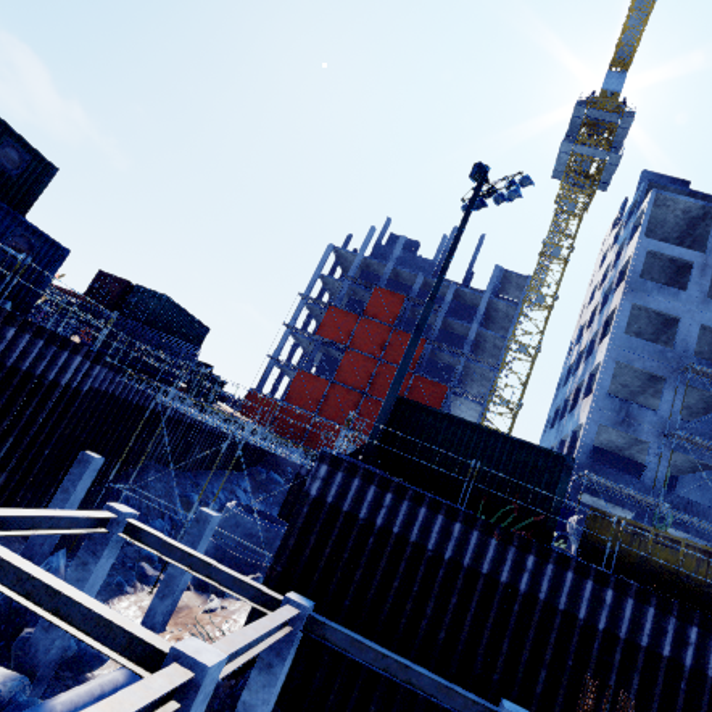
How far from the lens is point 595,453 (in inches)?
1418

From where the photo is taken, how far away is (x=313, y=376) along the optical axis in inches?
2220

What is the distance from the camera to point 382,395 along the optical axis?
54.4 m

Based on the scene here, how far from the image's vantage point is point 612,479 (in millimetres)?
28062

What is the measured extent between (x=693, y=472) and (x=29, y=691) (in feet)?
114

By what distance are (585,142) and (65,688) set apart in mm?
52057

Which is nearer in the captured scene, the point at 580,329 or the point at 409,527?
the point at 409,527

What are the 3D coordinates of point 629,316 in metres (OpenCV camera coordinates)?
(18.50, -2.71, 33.37)

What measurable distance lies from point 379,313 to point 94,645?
50.7 metres

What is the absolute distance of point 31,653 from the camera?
41.5ft

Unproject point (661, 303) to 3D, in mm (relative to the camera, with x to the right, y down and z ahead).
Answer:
(18881, -3266, 30278)

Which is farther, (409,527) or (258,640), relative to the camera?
(409,527)

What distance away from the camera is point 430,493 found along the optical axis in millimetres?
15881

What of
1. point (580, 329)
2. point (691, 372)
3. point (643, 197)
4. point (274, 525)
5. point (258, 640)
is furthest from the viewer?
point (580, 329)

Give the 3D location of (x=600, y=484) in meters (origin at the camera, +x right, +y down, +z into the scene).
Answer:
(13.00, 6.70, 27.02)

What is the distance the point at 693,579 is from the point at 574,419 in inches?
803

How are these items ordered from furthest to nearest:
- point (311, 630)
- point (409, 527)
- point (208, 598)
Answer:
point (208, 598) > point (409, 527) > point (311, 630)

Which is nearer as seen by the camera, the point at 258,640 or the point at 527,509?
the point at 258,640

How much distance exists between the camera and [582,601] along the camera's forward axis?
512 inches

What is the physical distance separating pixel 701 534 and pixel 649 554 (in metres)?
15.9

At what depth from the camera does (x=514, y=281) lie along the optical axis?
6848 centimetres

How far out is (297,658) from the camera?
1397 cm

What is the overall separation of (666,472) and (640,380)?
26.4 ft
